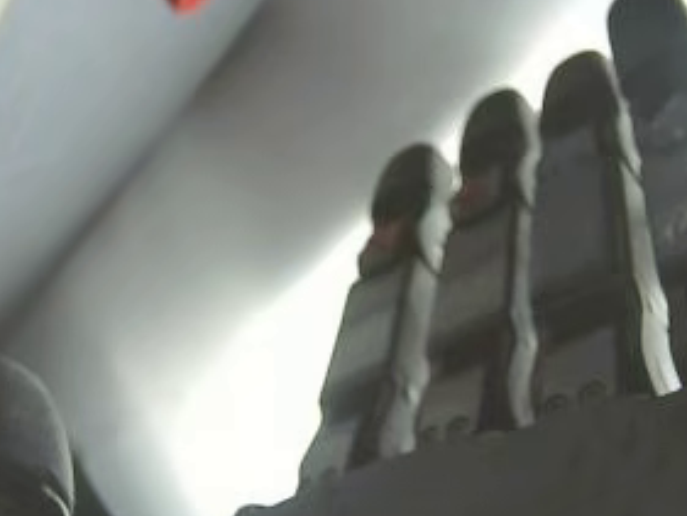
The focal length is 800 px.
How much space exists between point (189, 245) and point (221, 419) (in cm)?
11.0

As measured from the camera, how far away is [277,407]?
474 mm

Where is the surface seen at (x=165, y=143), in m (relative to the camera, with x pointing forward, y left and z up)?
(0.450, 0.096, 0.062)

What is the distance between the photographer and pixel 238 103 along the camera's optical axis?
422 millimetres

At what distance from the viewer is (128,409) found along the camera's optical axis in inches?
20.40

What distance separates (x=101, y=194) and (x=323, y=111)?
13.9cm

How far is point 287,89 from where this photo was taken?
40.6 centimetres

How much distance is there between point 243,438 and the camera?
0.491 m

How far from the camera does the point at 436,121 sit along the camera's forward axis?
377mm

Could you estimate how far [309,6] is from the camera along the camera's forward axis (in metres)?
0.383

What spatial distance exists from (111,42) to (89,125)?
6.1 cm

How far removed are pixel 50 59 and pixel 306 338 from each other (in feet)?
0.688

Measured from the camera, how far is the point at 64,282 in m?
0.517

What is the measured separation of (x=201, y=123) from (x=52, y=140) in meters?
0.097

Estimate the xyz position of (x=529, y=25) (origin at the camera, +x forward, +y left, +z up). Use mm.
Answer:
(340, -78, 97)

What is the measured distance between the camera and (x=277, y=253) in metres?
0.442

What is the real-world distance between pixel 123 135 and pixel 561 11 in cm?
21.3

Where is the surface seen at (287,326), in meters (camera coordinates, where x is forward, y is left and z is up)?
(0.453, 0.031, -0.039)
